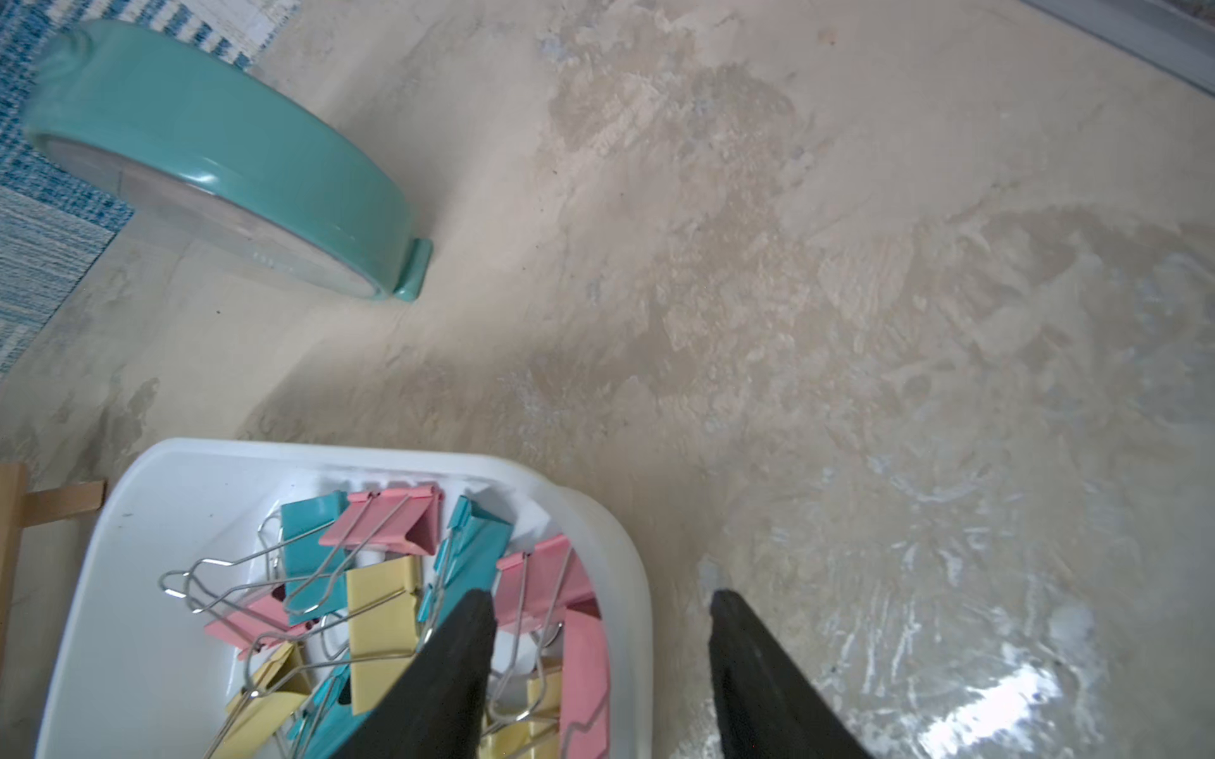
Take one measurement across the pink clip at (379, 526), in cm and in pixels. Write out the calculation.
Physical size ≈ 2.7 cm
Opposite edges: (378, 548), (383, 491)
Size in the image = √((383 − 378)² + (548 − 491)²) = 57 px
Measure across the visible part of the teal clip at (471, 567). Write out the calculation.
Physical size ≈ 2.5 cm
Opposite edges: (437, 554), (495, 577)
Size in the image = √((495 − 437)² + (577 − 554)²) = 62 px
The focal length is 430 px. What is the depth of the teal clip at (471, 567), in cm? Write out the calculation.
Distance from the camera = focal length × physical size / size in the image = 430 × 2.5 / 62 = 17.3 cm
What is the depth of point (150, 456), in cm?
18.6
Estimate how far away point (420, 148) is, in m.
0.259
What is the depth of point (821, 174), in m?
0.169
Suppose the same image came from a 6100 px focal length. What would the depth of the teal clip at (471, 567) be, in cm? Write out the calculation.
Distance from the camera = focal length × physical size / size in the image = 6100 × 2.5 / 62 = 246.0 cm
